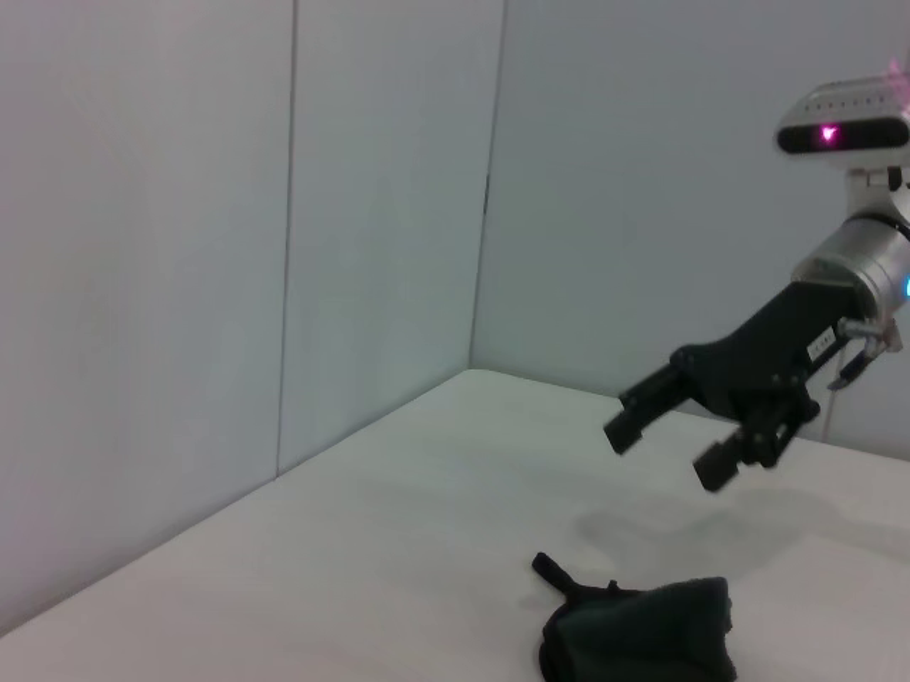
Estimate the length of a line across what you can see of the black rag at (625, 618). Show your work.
True size: about 10.5 cm
Endpoints: (550, 618), (730, 618)
Size in pixels = 730 - 550 = 180 px
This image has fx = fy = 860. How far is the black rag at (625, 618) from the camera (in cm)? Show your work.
Depth = focal length * true size / size in pixels = 860 * 10.5 / 180 = 50.2 cm
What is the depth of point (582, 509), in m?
0.692
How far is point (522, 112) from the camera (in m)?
0.939
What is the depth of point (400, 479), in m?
0.712
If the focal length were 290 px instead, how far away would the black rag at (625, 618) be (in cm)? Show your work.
Depth = focal length * true size / size in pixels = 290 * 10.5 / 180 = 16.9 cm
